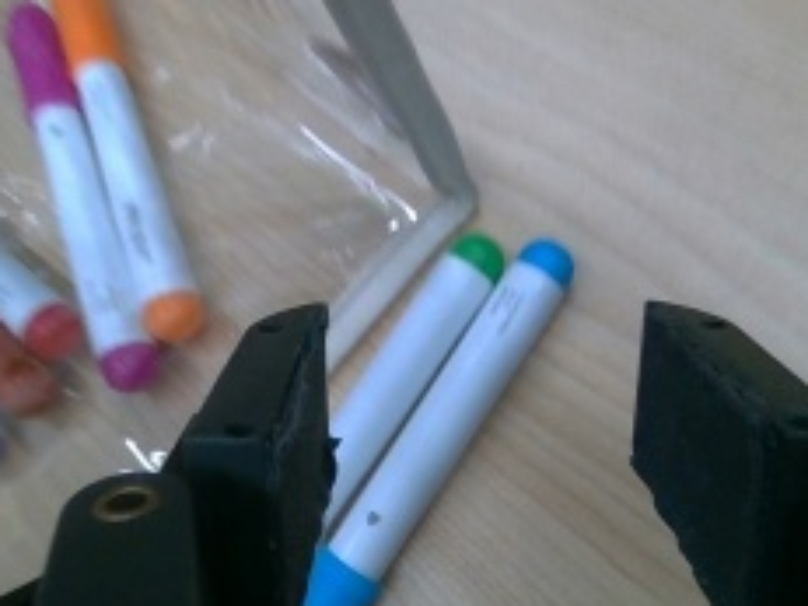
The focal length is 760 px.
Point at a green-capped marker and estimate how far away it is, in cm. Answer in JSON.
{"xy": [424, 331], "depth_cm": 18.4}
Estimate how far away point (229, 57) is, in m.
0.233
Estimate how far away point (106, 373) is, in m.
0.194
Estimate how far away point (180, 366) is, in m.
0.206
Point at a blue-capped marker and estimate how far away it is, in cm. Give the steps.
Location: (501, 324)
Endpoints: (374, 474), (424, 507)
Size in the image = sqrt((424 - 374)**2 + (507 - 474)**2) = 60 px
True size ~ 1.4 cm
Distance = focal length * true size / size in the image = 760 * 1.4 / 60 = 17.7 cm
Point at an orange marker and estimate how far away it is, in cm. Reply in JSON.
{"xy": [120, 152], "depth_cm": 21.0}
